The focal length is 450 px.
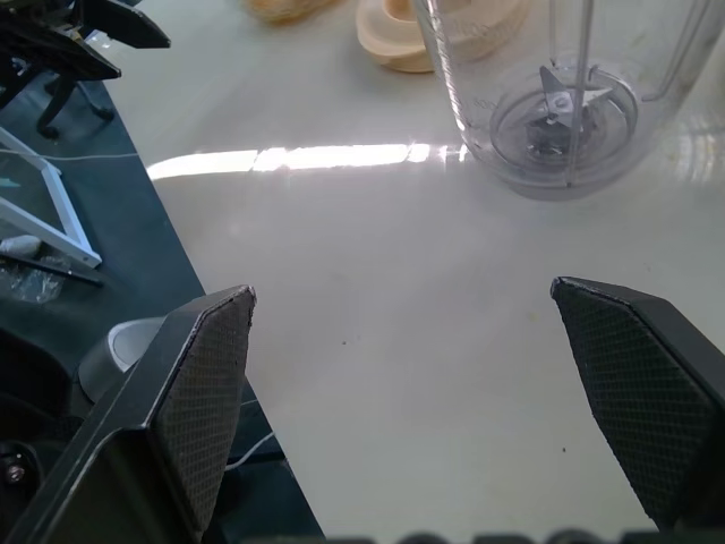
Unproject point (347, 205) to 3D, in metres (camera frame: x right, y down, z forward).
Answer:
(-0.007, -0.043, 0.291)

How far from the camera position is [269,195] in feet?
1.05

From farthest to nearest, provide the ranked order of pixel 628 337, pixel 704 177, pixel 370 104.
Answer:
pixel 370 104 > pixel 704 177 > pixel 628 337

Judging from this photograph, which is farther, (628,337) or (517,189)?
(517,189)

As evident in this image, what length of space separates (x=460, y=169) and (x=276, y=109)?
0.573ft

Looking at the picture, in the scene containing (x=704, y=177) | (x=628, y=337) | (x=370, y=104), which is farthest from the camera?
(x=370, y=104)

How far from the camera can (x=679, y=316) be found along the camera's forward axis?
72mm

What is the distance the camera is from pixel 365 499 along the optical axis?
0.663 feet

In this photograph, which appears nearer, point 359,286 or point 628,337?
point 628,337

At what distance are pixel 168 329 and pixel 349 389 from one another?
16.7cm

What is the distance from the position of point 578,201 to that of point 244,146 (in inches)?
9.83

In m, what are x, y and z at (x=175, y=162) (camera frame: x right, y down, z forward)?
(-0.156, -0.093, 0.381)

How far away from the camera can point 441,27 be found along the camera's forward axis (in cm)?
16.9

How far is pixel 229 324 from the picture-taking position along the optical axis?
8.5 cm

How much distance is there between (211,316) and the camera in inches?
3.07

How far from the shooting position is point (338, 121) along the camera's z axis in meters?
0.33

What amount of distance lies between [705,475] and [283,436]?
0.20m

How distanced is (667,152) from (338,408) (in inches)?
8.34

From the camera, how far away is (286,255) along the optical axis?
288 millimetres

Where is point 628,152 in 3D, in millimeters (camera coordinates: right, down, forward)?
(141, -62, 232)

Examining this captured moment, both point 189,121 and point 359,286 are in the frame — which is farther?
point 189,121

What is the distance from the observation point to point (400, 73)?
1.098 ft

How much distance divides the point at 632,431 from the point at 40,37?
0.36 meters
